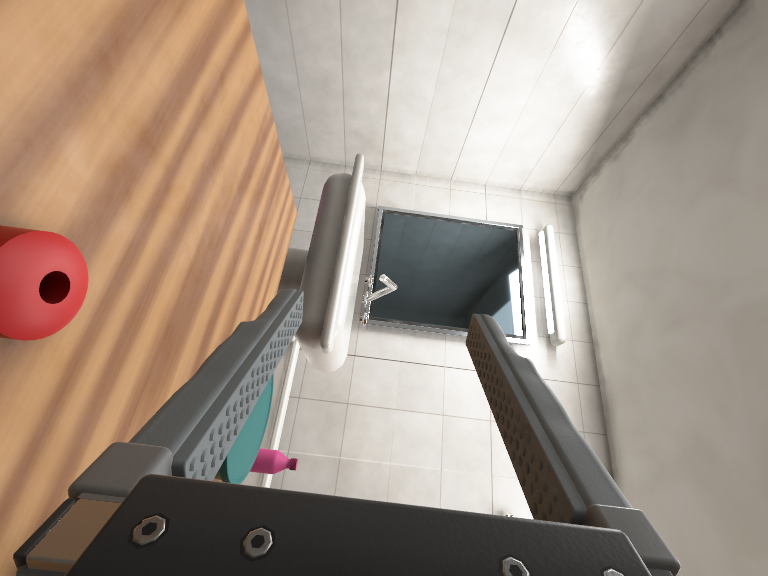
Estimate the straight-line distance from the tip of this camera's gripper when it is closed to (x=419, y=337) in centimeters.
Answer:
221.5

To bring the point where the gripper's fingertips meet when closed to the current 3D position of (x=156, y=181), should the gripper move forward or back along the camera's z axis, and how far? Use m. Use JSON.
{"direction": "forward", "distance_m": 0.097}

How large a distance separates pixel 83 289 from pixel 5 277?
0.037m

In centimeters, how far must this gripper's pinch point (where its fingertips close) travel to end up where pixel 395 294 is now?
224.9

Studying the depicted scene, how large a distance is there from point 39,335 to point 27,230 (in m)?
0.049

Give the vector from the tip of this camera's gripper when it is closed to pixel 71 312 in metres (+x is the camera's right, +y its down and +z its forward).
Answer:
(-0.159, -0.002, 0.007)

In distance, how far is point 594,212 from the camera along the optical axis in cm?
261.0

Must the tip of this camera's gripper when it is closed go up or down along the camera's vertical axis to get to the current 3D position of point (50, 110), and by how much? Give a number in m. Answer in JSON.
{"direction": "up", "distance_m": 0.105}

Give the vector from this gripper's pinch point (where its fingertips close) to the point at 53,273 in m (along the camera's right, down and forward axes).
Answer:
(-0.163, -0.021, 0.002)

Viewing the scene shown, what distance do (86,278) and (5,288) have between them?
0.124 feet

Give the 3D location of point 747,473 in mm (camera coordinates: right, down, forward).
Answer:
(1455, 742, 1381)

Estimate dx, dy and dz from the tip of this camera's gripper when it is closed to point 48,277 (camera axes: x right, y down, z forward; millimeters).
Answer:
(-167, -19, 3)

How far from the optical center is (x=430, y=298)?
2.423 metres

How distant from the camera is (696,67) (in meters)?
1.869

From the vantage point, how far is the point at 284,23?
196.5 centimetres

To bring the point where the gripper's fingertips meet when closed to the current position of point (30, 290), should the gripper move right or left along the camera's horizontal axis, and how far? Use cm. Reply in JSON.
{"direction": "left", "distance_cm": 15.7}

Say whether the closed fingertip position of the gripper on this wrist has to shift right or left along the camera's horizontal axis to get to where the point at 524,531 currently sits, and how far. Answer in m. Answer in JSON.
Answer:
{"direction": "right", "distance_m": 0.021}

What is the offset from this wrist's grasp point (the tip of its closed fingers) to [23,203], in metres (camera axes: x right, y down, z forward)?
(-0.178, -0.056, 0.002)

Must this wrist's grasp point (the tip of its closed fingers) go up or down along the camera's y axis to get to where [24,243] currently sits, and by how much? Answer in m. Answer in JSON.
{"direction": "up", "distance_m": 0.034}

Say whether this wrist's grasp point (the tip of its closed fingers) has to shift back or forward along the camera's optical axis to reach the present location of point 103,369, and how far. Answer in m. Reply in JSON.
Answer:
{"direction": "forward", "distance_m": 0.068}
